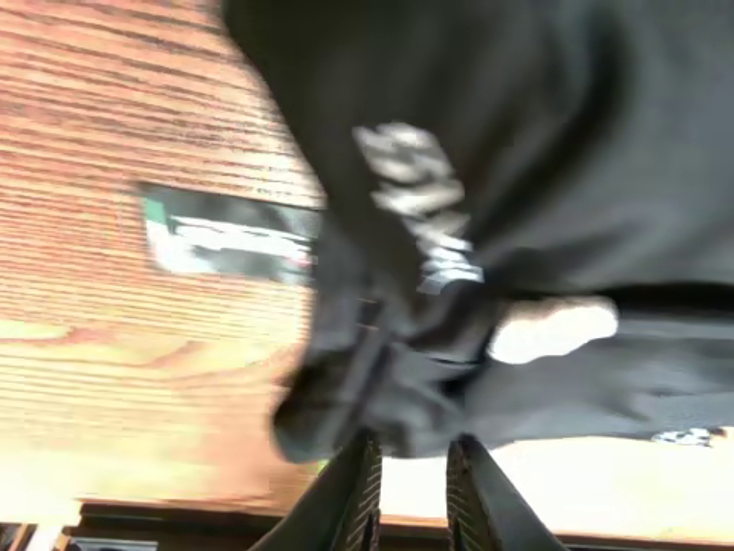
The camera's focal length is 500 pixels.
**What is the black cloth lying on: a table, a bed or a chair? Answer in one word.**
Table

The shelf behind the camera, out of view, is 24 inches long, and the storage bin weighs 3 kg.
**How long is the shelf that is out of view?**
24 inches

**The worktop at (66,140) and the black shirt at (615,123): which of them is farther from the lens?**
Comparing how far the worktop at (66,140) and the black shirt at (615,123) are from the camera, the farther is the worktop.

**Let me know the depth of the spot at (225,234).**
The estimated depth of the spot at (225,234) from the camera is 139mm.

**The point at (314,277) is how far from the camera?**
Measured from the camera, the point at (314,277) is 149mm away.

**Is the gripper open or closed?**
Partly open

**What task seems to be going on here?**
Folding or handling cloth

